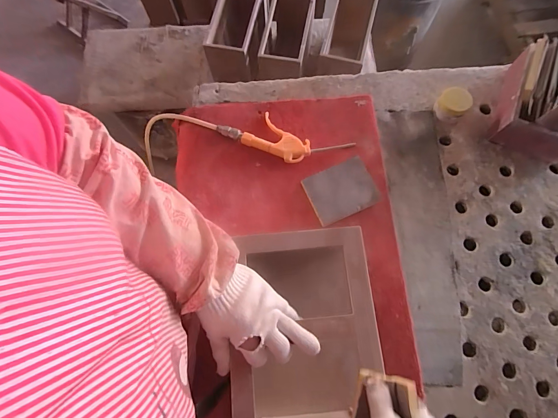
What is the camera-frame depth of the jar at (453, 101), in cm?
63.3
